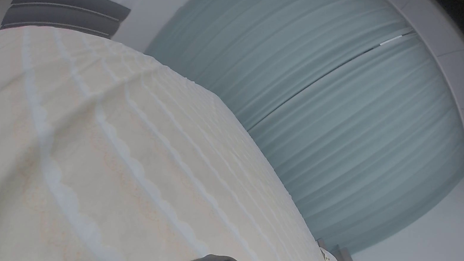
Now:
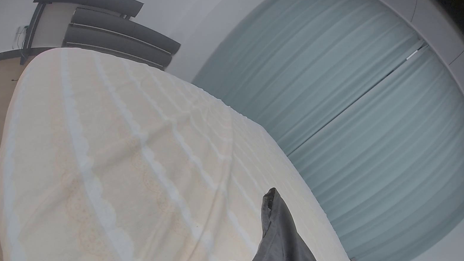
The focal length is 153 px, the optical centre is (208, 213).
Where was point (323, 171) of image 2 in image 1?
[288, 148]
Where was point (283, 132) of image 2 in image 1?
[243, 103]
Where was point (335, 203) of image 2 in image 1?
[301, 183]
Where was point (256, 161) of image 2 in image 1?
[170, 128]
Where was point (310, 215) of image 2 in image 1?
[269, 205]
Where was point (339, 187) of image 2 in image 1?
[305, 166]
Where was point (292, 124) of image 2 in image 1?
[253, 95]
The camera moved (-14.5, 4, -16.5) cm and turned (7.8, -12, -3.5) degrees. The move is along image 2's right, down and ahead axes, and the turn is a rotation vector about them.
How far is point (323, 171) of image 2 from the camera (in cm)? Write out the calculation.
In image 1: (288, 148)
Lens distortion: too large to triangulate
Estimated depth ≈ 121.6 cm
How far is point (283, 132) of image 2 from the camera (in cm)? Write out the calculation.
In image 1: (243, 103)
Lens distortion: too large to triangulate
Estimated depth ≈ 132.0 cm
